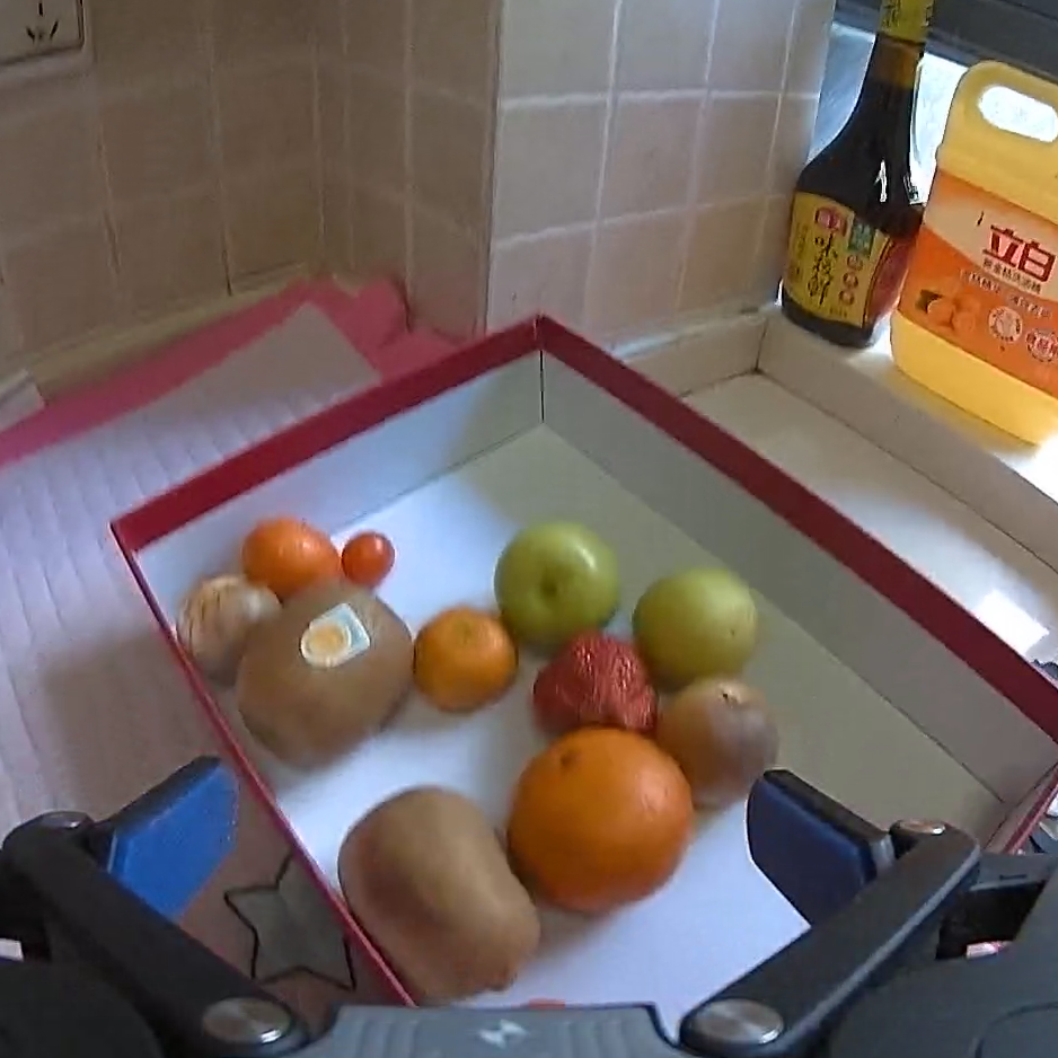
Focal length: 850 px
Input: If the large orange at x=599, y=818 were pushed straight toward the cherry tomato at x=367, y=556, which way would it move from the camera's view, left or right?
[1] left
[2] right
Output: 1
Input: If someone at the camera is told to take the leftmost of the two, which do they pick, the cherry tomato at x=367, y=556 or the small brown fruit at x=715, y=740?
[1] the small brown fruit
[2] the cherry tomato
Output: 2
Input: If this image were displayed mirrored, would the small brown fruit at x=715, y=740 show up on the left or right half?
[1] right
[2] left
Output: 2
Input: Trimming the image upward from its lower edge, which of the large orange at x=599, y=818 or the small mandarin at x=464, y=657 is the first to be trimmed off?
[1] the large orange
[2] the small mandarin
Output: 1
Input: Supposing the image were spun a quarter turn twice, would the pale peeled-looking fruit at x=225, y=617 lie to the left or right of the small mandarin at x=464, y=657?
[1] right
[2] left
Output: 1
